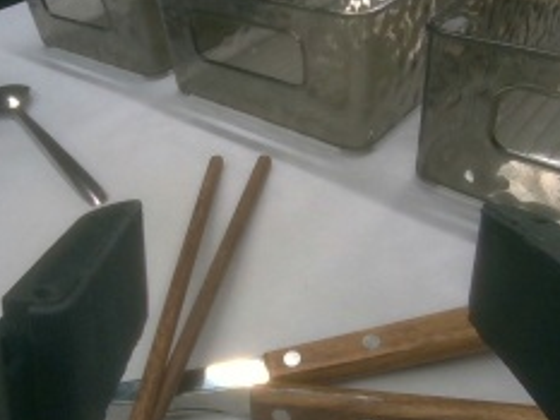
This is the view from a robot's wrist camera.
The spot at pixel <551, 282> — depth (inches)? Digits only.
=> 3
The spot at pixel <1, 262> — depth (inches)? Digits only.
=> 9
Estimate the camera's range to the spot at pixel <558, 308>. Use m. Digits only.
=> 0.08
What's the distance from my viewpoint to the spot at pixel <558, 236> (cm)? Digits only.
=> 8
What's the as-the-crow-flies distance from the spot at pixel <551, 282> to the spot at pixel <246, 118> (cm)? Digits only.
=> 26
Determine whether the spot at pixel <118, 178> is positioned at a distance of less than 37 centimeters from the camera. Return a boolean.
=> true
